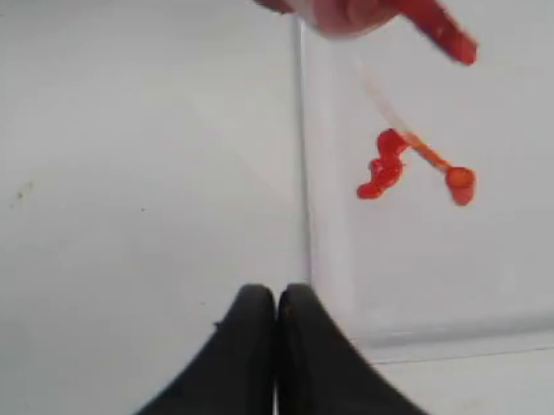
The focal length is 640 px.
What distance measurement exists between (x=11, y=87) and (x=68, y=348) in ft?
0.75

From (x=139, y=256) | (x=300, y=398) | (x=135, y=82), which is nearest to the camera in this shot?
(x=300, y=398)

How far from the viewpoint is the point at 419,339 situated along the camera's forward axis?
11.88 inches

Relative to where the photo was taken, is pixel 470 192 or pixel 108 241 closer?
pixel 470 192

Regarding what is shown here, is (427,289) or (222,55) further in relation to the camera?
(222,55)

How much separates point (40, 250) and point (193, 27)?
185mm

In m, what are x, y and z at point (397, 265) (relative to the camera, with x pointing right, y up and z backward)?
(0.060, -0.029, -0.322)

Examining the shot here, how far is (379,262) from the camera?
32.6 cm

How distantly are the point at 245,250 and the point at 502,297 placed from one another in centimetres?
13.5

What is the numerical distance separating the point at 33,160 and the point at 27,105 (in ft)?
0.17

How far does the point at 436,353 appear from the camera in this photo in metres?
0.30

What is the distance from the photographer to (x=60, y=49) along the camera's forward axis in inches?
19.34

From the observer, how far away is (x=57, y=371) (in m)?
0.36

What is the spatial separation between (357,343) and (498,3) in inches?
8.30

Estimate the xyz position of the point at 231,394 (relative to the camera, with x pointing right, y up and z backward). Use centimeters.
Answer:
(-0.5, -2.3, -7.8)

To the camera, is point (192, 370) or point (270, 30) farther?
point (270, 30)

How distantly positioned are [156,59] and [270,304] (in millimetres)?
372

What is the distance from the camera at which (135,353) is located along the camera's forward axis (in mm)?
353

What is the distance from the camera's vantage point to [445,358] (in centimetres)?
29.4

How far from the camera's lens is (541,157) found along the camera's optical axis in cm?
32.0

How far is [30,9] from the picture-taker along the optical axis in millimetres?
528

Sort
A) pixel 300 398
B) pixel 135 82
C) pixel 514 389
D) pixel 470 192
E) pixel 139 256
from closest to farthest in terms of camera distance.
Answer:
pixel 300 398
pixel 514 389
pixel 470 192
pixel 139 256
pixel 135 82

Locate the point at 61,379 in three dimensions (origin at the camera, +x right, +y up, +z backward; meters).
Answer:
(-0.121, -0.096, -0.362)
